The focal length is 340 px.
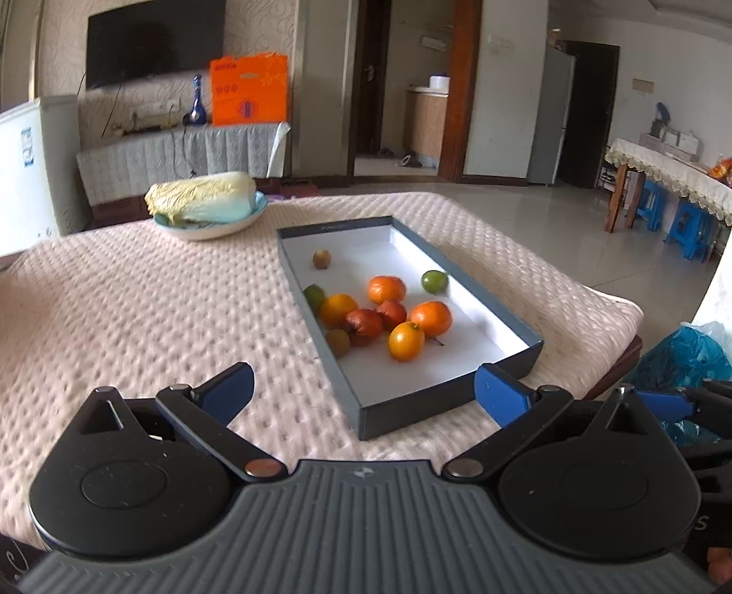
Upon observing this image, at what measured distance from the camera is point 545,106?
105.27 inches

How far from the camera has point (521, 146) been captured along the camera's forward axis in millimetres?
2821

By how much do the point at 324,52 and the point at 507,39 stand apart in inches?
63.59

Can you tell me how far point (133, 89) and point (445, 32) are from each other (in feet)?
10.772

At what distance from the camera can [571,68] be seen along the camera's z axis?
2.513 m

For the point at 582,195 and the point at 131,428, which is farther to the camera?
the point at 582,195

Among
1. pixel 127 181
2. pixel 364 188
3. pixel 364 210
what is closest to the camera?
pixel 364 210

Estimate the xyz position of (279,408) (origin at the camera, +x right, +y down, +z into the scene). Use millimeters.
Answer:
(-68, 97, 253)

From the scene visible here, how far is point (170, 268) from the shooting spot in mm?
422

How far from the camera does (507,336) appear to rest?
310 mm

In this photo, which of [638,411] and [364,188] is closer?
[638,411]

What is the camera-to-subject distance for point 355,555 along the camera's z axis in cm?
3.8

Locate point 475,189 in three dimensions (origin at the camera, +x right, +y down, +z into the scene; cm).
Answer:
(94.5, -83.2, 275.6)

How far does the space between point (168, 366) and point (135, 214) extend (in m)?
1.802

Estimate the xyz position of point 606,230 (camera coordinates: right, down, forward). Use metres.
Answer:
(1.985, -0.460, 2.269)

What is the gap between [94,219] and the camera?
4.950 feet

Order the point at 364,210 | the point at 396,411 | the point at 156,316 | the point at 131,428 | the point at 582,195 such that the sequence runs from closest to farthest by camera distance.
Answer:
the point at 131,428 < the point at 396,411 < the point at 156,316 < the point at 364,210 < the point at 582,195

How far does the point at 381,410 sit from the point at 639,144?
447.4 centimetres

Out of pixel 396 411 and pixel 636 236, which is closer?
pixel 396 411

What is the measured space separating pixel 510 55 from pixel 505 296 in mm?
2916

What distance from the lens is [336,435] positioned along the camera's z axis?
23.5 cm

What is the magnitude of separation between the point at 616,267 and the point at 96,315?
2.401 m

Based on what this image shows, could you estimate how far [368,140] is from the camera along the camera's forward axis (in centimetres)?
351.4
